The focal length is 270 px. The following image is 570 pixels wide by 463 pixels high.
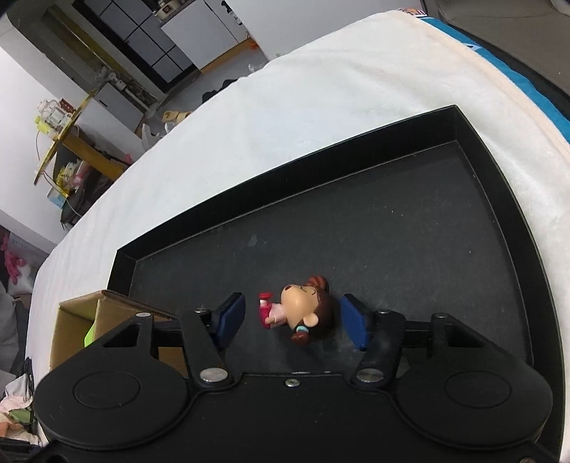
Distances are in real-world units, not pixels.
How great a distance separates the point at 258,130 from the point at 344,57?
158mm

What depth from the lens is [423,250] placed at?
0.15 meters

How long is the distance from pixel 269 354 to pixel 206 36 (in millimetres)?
2611

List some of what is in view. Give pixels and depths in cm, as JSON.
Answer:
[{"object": "brown-haired girl figurine", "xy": [303, 313], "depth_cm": 14.2}, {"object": "tray floor", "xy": [392, 232], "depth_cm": 16.6}]

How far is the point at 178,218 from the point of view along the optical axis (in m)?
0.25

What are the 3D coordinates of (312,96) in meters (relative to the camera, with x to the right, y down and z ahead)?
(0.024, -0.174, 0.295)

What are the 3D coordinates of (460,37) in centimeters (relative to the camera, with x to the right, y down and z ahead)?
(21.3, -25.4, 21.5)

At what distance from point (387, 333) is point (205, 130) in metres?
0.42

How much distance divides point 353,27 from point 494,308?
0.45 m

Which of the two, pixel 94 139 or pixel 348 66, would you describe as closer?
pixel 348 66

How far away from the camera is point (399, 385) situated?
5.1 cm

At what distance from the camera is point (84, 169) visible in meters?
1.17

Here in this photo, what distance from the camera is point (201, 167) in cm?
35.0

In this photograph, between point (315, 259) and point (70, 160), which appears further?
point (70, 160)

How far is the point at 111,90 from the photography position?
1.99 metres

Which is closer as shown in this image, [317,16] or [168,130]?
[317,16]

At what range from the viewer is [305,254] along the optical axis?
0.19 metres

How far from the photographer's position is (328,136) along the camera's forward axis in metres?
0.25
